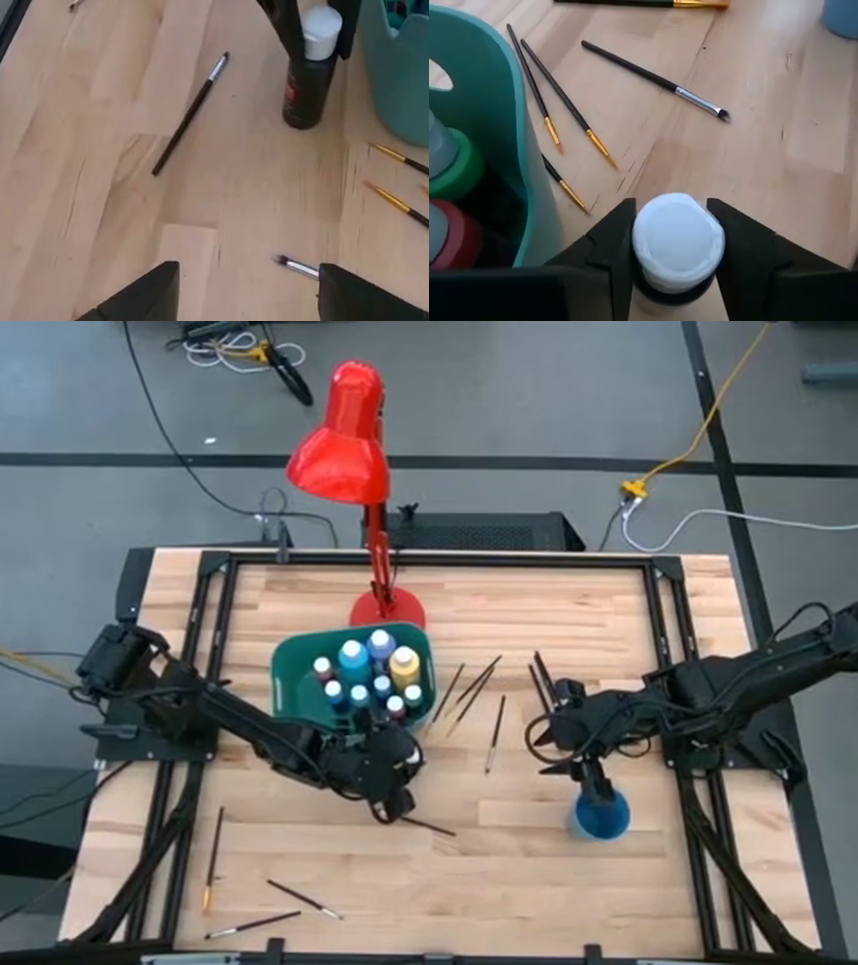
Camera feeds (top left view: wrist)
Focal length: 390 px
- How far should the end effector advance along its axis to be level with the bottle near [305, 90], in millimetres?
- 194 mm
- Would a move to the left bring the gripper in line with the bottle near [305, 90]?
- No
